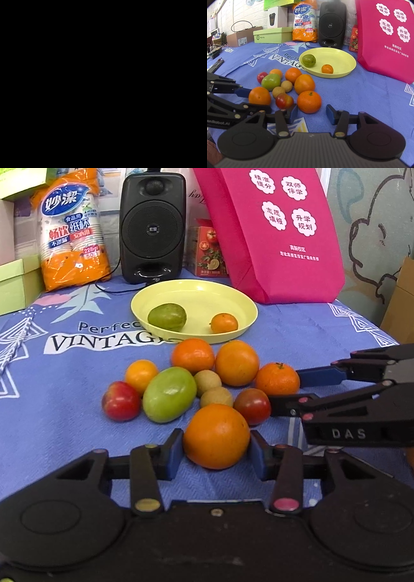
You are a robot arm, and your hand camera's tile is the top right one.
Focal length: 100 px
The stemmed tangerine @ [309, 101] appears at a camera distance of 14.7 centimetres.
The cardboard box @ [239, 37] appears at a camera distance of 50.0 centimetres.
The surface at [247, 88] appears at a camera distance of 20.3 centimetres.
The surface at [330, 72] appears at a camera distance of 23.9 centimetres.
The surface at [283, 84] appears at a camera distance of 19.2 centimetres.
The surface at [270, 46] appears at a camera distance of 43.2 centimetres.
